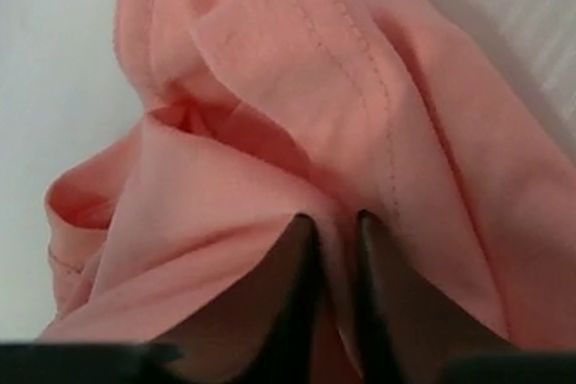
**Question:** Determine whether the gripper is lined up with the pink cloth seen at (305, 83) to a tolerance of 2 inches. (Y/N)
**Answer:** Y

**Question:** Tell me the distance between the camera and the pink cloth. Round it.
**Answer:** 5 inches

